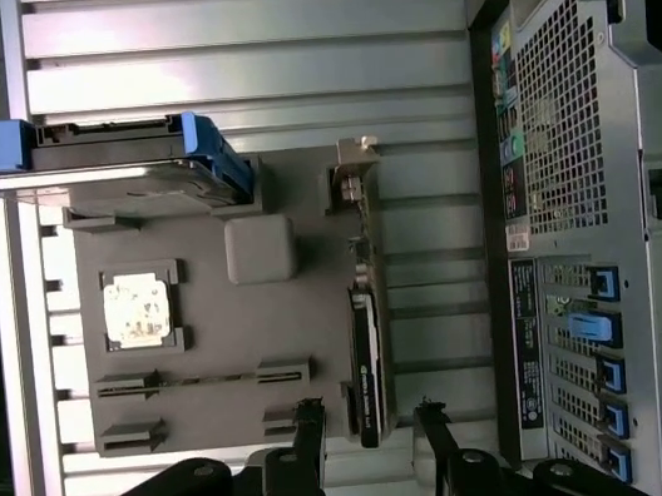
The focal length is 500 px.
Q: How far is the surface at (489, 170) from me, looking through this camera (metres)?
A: Depth: 0.341 metres.
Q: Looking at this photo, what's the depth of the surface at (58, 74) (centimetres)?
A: Looks like 36.5 centimetres.
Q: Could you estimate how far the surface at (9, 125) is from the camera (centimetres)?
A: Close to 20.0 centimetres.
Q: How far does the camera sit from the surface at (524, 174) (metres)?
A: Around 0.303 metres.
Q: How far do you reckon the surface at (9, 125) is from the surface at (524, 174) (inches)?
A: 10.5 inches or so.
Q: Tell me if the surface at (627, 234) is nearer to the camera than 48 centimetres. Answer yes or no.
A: yes
